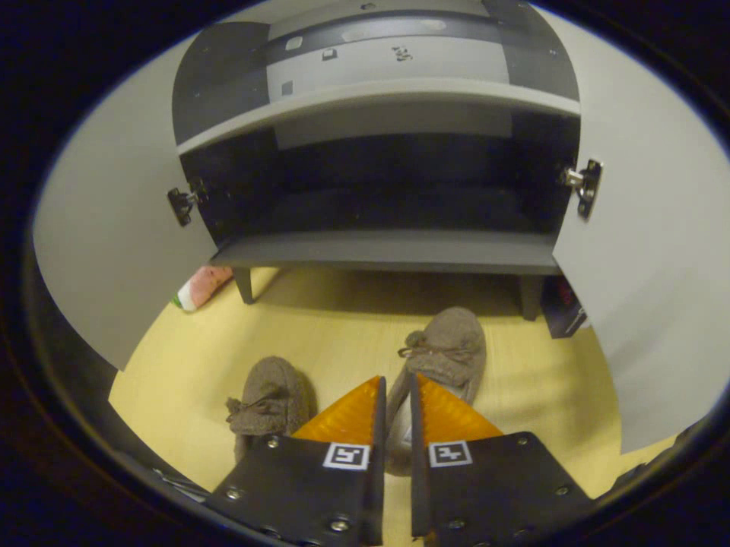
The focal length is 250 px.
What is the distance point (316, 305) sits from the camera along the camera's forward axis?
37.5 cm

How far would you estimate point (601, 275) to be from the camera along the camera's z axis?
122 millimetres

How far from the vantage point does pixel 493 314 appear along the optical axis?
0.307 meters

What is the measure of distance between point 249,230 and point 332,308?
20.3 cm

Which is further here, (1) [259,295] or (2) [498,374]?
(1) [259,295]

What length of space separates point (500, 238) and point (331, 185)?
0.399 meters

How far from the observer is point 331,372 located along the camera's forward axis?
0.904ft

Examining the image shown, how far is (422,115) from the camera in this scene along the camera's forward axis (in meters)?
0.385

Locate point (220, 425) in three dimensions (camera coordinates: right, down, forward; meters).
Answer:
(-0.197, 0.217, 0.214)

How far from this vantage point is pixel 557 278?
0.250 metres

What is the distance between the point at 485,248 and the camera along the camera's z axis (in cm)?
23.9

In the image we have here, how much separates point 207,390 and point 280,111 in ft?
1.325

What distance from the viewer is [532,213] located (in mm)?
291

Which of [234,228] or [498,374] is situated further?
[234,228]

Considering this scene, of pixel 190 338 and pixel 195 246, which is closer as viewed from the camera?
pixel 195 246

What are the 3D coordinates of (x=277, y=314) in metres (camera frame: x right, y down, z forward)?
(-0.141, 0.073, 0.370)

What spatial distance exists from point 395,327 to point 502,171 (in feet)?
1.365

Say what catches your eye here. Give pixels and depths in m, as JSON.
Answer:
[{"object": "open shoe cabinet", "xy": [379, 246], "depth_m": 0.270}]
